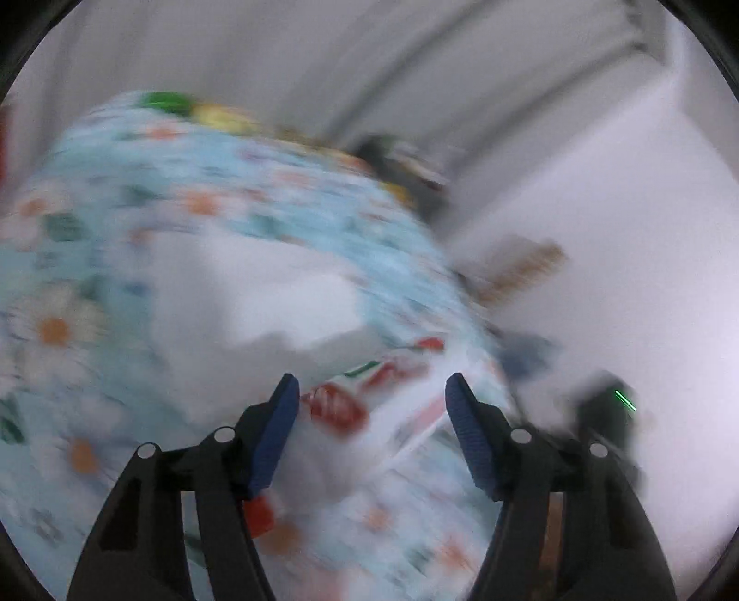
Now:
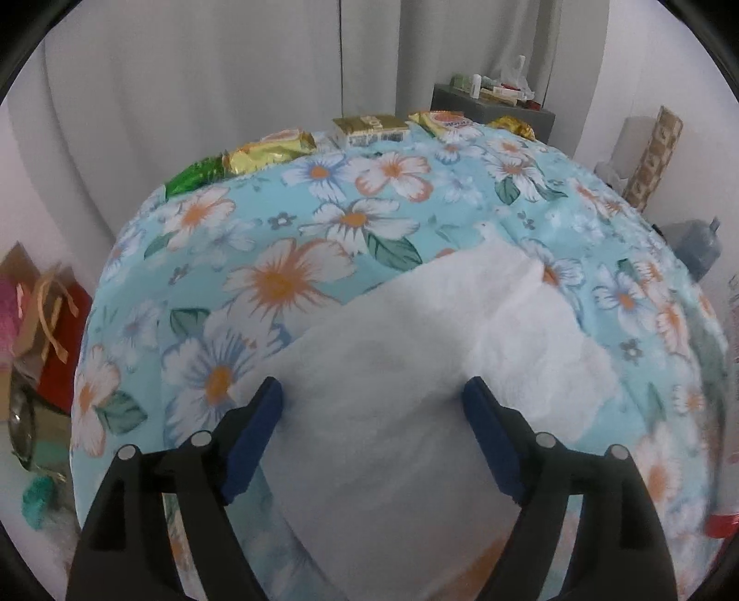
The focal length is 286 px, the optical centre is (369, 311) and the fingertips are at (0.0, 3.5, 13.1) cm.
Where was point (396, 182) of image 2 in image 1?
[292, 187]
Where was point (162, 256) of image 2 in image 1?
[129, 147]
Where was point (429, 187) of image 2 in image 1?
[309, 200]
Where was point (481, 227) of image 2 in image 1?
[325, 236]
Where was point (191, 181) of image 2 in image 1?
[168, 104]
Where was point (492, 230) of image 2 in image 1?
[331, 242]
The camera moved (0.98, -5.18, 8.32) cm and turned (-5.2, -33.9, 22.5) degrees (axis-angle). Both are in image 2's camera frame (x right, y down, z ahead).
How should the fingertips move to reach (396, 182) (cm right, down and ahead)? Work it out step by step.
In image 1: (292, 187)
Lens distortion: too large to triangulate
Depth by eye ≈ 19.7 cm
Right of the camera ≈ 2.0 cm
Down from the camera ≈ -9.6 cm
Offset = (right, down, depth) - fingertips = (2.0, -9.6, 19.7) - (0.0, 3.5, 13.1) = (2.0, -13.1, 6.6) cm
Between the fingers? no
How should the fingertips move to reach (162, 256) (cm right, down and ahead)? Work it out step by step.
In image 1: (129, 147)
Lens distortion: too large to triangulate
Depth by eye ≈ 15.4 cm
Right of the camera ≈ -14.0 cm
Down from the camera ≈ -3.7 cm
Offset = (right, down, depth) - fingertips = (-14.0, -3.7, 15.4) - (0.0, 3.5, 13.1) = (-14.0, -7.2, 2.3) cm
Between the fingers? no
